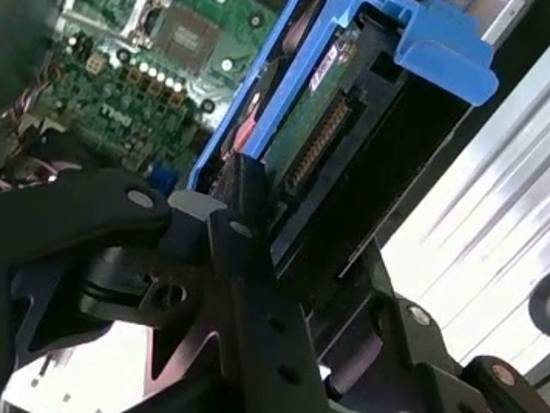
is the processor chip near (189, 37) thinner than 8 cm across Yep
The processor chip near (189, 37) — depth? About 0.452 m
